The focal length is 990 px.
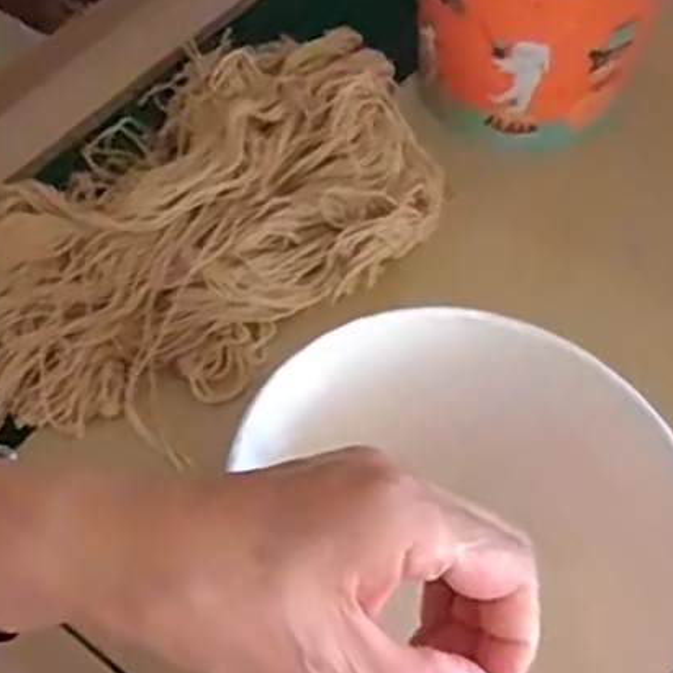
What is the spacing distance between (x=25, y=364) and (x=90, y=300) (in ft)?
0.154

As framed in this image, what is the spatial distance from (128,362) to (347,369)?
0.172 m

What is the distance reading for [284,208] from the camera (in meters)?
0.540

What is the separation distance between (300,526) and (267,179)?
1.069 feet

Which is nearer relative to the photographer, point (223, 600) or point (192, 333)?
point (223, 600)

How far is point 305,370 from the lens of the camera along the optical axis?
371 mm

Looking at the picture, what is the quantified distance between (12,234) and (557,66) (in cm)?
31.3

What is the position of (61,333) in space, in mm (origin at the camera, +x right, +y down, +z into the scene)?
(-142, -2, 508)

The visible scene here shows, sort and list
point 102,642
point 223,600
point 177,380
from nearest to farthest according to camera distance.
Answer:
point 223,600 → point 102,642 → point 177,380

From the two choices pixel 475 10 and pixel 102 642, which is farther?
pixel 475 10

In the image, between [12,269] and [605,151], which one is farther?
[605,151]

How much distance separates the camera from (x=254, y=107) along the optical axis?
1.869 feet

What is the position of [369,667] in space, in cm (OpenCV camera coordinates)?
(0.9, 8.8, 26.1)

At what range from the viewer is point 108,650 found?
1.415 feet

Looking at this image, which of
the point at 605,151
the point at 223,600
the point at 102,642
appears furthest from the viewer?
the point at 605,151

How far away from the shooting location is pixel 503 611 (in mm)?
287

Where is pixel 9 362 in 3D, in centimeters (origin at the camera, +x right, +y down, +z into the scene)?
(-17.1, 1.4, 51.2)

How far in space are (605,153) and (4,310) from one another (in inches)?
20.48

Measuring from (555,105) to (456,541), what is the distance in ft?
1.254

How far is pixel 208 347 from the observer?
0.516m

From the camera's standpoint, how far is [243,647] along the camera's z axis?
25.9 cm

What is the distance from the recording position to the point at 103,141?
0.603 meters

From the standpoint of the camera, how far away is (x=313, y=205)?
1.783ft
